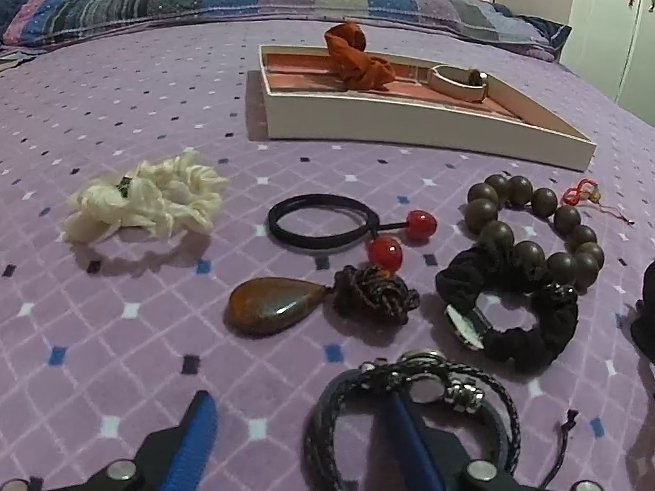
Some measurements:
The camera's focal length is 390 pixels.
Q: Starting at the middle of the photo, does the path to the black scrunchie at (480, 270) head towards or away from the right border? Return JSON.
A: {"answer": "towards"}
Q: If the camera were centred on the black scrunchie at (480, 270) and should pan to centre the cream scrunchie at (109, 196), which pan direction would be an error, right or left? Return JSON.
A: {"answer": "right"}
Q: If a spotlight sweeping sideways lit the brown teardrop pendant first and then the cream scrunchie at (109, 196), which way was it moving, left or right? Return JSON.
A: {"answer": "left"}
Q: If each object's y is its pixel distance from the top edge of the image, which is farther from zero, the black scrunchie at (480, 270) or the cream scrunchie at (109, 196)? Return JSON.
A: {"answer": "the black scrunchie"}
